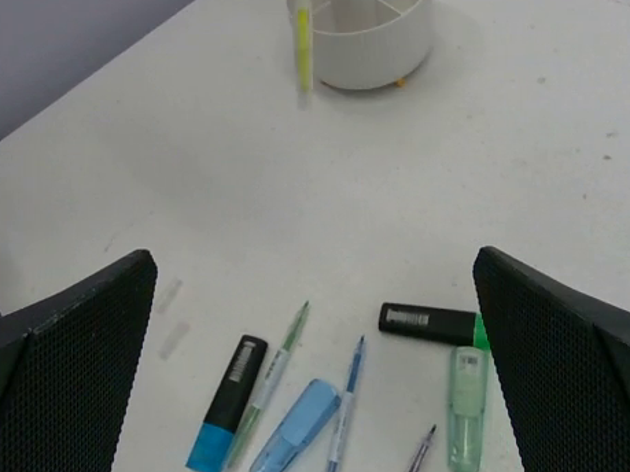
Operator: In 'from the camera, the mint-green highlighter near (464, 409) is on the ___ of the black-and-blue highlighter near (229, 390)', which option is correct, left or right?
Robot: right
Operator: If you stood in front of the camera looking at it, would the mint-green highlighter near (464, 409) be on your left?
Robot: yes
